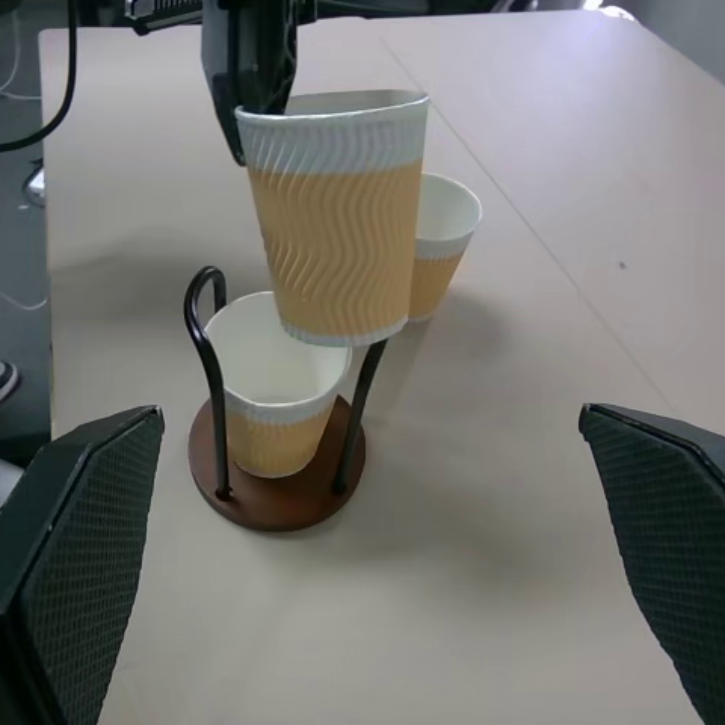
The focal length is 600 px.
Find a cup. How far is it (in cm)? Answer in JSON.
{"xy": [333, 165], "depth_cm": 19.1}
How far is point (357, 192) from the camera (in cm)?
19.8
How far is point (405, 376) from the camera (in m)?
0.401
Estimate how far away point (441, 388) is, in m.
0.398
